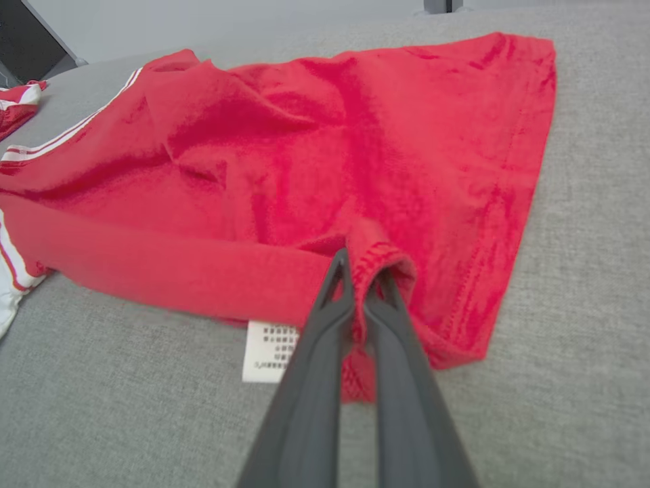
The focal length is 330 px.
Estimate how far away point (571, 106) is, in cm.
18.3
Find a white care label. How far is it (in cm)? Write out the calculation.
Pixel: (271, 350)
Endpoints: (266, 383), (274, 324)
Apparent size = √((274 - 266)² + (383 - 324)²) = 60 px
True size ≈ 2.5 cm
Depth = focal length · true size / apparent size = 330 · 2.5 / 60 = 13.8 cm
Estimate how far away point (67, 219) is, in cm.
20.5
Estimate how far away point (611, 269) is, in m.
0.131
